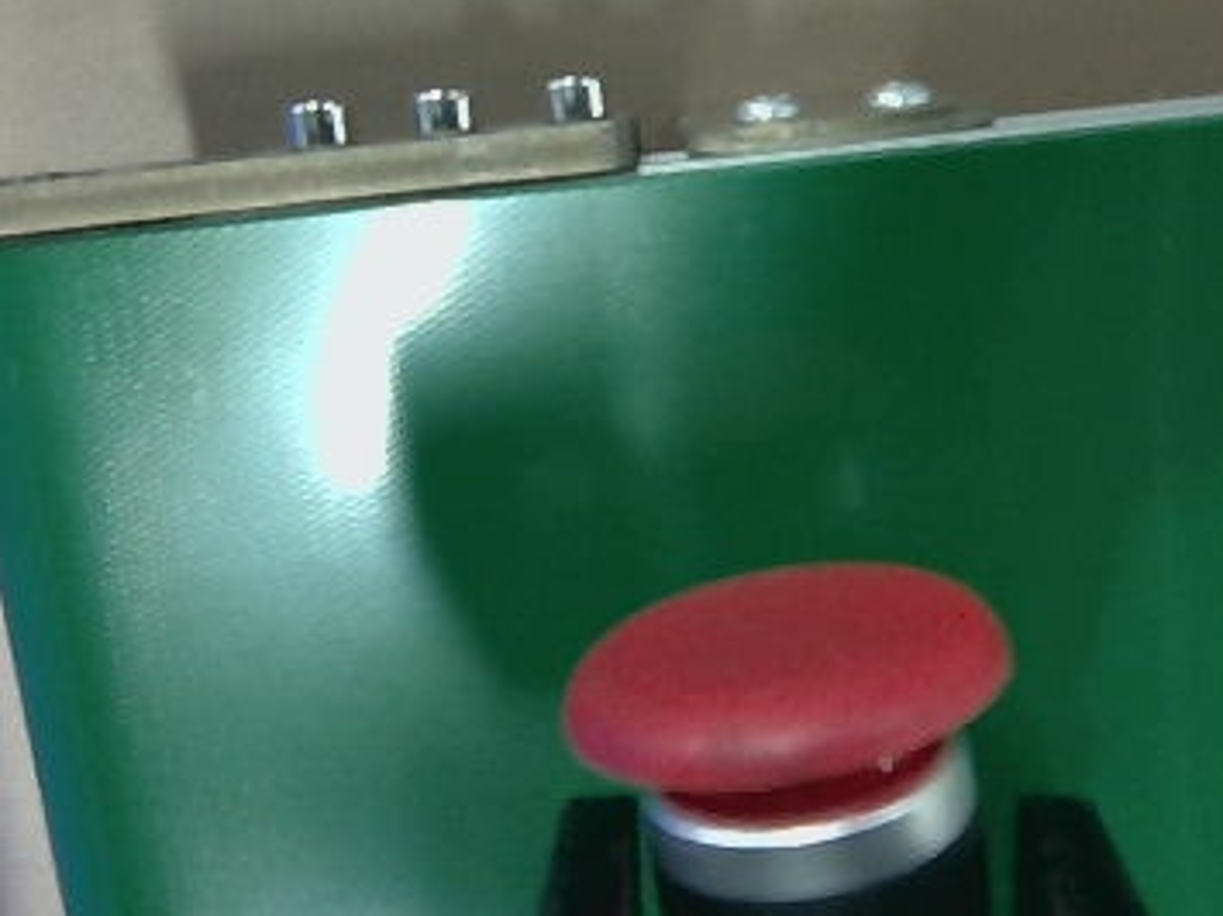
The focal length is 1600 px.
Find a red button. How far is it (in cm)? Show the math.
Pixel: (773, 680)
Endpoints: (567, 704), (1011, 653)
Size in pixels = sqrt((1011 - 567)^2 + (704 - 653)^2) = 447 px
Physical size ≈ 4.2 cm
Distance from the camera = focal length * physical size / size in pixels = 1600 * 4.2 / 447 = 15.0 cm
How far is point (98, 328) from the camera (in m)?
0.17
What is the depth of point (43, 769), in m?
0.19
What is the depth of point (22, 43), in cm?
23.7
